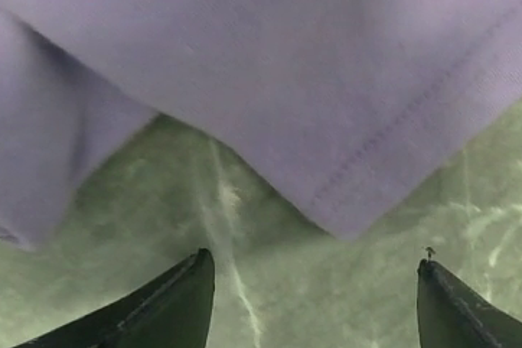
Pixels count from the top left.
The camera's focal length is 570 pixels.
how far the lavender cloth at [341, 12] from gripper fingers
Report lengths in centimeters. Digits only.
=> 7
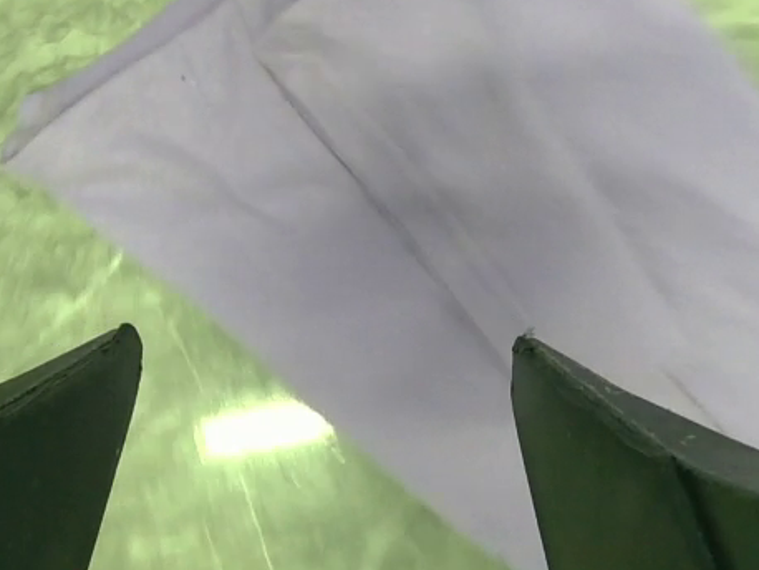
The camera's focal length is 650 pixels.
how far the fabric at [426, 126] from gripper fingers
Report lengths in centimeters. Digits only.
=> 15
